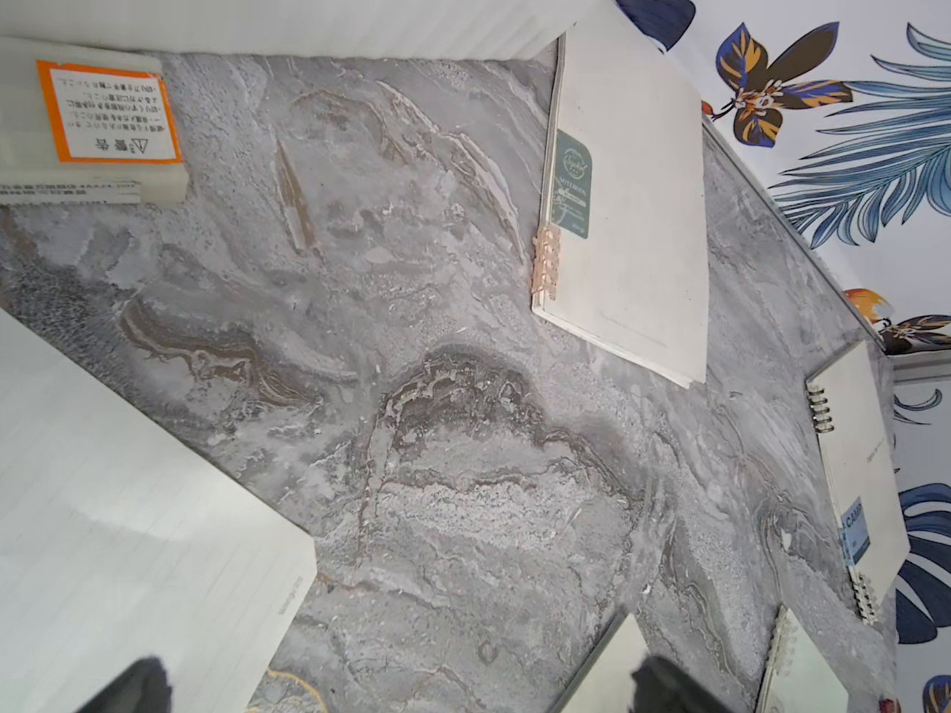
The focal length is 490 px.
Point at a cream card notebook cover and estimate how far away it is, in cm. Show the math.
Pixel: (841, 390)
Edge pixels: (835, 359), (886, 592)
Span in the image = sqrt((886 - 835)**2 + (592 - 359)**2) = 239 px
Physical span ~ 25.9 cm
Depth = focal length * physical span / span in the image = 490 * 25.9 / 239 = 53.1 cm
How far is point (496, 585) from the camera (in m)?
0.28
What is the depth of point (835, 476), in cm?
53.0
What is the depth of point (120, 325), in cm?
19.2
